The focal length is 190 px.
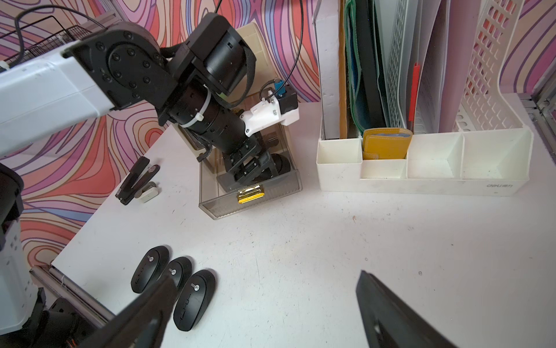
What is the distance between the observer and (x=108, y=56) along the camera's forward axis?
0.189m

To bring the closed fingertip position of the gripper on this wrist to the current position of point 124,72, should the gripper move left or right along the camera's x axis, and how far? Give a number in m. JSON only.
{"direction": "left", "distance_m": 0.147}

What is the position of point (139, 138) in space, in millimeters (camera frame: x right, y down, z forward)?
(-545, -137, 818)

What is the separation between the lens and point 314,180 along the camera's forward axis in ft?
1.590

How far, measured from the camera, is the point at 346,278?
0.342 meters

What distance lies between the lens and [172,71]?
0.230 m

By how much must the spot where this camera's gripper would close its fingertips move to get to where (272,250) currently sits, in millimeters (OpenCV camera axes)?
(6, 99, 312)

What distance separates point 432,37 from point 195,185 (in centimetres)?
59.7

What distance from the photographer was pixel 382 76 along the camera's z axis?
32.2cm

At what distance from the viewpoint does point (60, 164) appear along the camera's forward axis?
0.606 meters

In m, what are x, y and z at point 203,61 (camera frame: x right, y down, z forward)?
(-0.079, -0.126, 0.235)

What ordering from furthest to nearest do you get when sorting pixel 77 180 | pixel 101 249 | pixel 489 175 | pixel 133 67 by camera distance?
1. pixel 77 180
2. pixel 101 249
3. pixel 489 175
4. pixel 133 67

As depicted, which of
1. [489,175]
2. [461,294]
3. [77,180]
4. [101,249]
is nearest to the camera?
[461,294]

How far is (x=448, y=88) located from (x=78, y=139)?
0.976 m

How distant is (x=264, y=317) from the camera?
1.116 ft

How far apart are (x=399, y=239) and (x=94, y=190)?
92.1cm

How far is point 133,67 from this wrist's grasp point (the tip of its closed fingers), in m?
0.230

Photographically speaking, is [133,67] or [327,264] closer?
[133,67]

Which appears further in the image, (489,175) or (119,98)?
(489,175)

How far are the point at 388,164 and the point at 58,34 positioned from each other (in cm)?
95.5

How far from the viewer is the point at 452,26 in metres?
0.263

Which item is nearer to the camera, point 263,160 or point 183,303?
point 263,160

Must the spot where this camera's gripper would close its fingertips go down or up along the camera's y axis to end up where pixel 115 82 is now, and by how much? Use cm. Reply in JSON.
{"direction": "up", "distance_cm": 13.8}

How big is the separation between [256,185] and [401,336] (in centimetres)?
30.1

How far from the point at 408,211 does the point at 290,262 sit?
25.0cm

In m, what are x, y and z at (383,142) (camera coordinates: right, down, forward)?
(0.215, -0.055, 0.367)

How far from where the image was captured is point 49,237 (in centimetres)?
59.5
